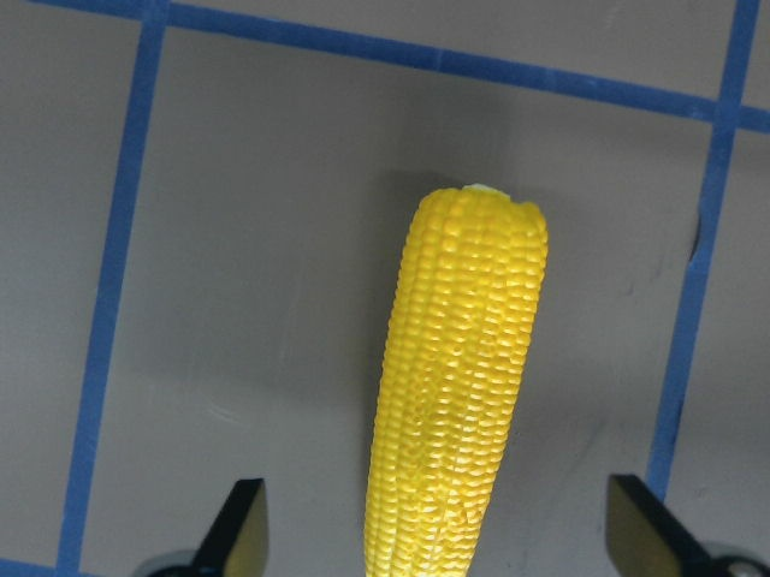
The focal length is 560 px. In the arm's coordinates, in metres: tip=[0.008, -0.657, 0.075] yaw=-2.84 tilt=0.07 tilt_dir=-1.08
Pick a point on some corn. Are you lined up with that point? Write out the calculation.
Corn: at (463, 385)
Spot straight below the gripper: (425, 455)
Offset right in the picture ≈ 0.013 m
Offset up in the picture ≈ 0.024 m
Picture right, in the arm's axes = (cos(yaw), sin(yaw)) = (cos(-2.84), sin(-2.84)) = (-0.955, -0.297)
Picture up, in the arm's axes = (-sin(yaw), cos(yaw)) = (0.297, -0.955)
Move = offset right * picture right + offset up * picture up = 0.013 * (-0.955, -0.297) + 0.024 * (0.297, -0.955) = (-0.005, -0.027) m
Goal = tip + move = (0.008, -0.657) + (-0.005, -0.027) = (0.003, -0.684) m
Length of the move = sqrt((-0.005)^2 + (-0.027)^2) = 0.027 m
Lined up (within 0.02 m)? 0.027 >= 0.02, so no
